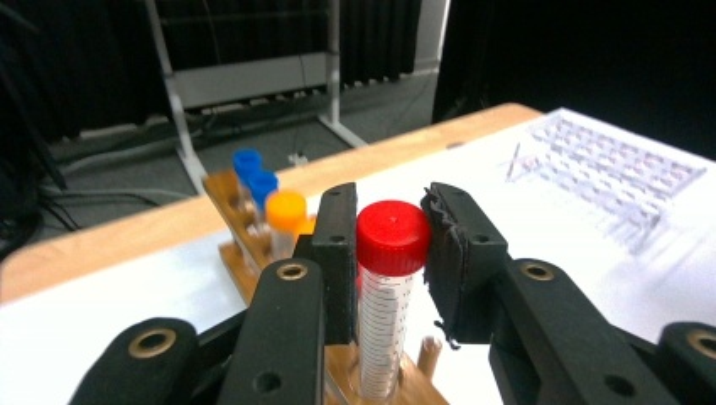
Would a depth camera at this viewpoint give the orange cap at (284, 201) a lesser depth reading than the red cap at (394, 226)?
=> no
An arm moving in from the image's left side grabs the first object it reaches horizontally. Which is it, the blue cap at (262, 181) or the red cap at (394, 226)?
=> the blue cap
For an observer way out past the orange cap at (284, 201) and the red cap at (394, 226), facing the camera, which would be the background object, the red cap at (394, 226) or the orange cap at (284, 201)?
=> the red cap
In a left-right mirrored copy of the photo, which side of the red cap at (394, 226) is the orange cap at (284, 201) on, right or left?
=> right
